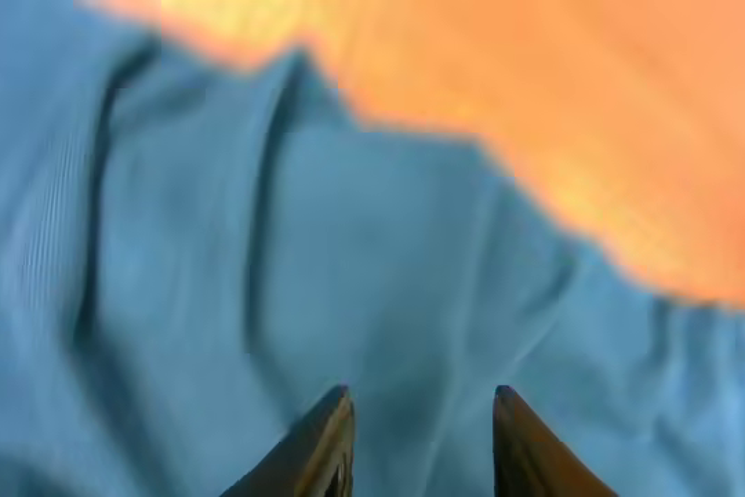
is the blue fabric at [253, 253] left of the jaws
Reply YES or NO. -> YES
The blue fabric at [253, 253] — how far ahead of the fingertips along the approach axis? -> 0.10m or so.
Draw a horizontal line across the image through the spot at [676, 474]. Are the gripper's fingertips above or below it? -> In the image, the gripper's fingertips are above the spot at [676, 474].
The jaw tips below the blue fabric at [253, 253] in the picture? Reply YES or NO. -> YES.
